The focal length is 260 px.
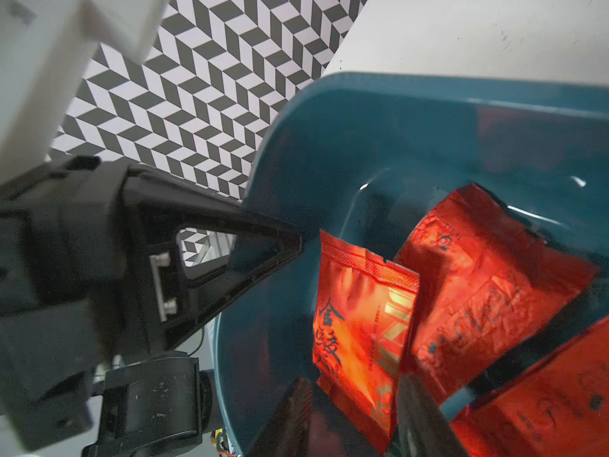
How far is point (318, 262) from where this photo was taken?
166mm

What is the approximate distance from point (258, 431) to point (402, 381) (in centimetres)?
8.4

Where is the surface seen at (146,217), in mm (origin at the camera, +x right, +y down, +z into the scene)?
(-53, -3, 93)

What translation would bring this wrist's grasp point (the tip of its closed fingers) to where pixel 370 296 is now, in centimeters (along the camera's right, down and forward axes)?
(1.6, -2.4, 2.2)

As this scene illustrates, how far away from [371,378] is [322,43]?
41.5 cm

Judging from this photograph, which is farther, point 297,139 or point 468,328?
point 297,139

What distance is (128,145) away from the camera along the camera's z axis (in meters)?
0.392

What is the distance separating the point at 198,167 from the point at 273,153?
0.374 meters

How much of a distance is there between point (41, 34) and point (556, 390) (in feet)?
0.646

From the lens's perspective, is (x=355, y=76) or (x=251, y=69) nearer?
(x=355, y=76)

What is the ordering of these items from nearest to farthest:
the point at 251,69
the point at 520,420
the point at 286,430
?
the point at 286,430 → the point at 520,420 → the point at 251,69

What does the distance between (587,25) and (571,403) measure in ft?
0.731

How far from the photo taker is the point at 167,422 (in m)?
0.232

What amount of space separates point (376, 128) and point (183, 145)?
0.391 metres

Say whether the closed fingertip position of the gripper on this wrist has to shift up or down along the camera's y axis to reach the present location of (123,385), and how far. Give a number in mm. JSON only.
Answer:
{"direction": "down", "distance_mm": 77}

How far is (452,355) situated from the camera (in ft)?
0.317

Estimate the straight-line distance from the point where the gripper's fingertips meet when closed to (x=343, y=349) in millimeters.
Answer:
34

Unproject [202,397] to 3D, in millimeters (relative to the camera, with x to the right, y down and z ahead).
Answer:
(-99, 156, 258)

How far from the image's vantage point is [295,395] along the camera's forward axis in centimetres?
7.8

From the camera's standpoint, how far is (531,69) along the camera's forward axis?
17.5 cm

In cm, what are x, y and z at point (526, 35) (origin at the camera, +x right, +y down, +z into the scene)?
(17.0, -13.8, 18.2)

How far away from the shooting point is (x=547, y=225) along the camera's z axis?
96 mm

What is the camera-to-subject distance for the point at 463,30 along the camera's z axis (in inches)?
8.70

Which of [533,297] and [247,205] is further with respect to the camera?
[247,205]

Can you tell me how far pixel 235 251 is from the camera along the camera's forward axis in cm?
12.9

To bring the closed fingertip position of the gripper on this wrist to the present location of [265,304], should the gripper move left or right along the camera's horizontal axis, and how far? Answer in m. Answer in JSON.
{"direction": "left", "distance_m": 0.037}

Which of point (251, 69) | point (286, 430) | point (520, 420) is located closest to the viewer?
point (286, 430)
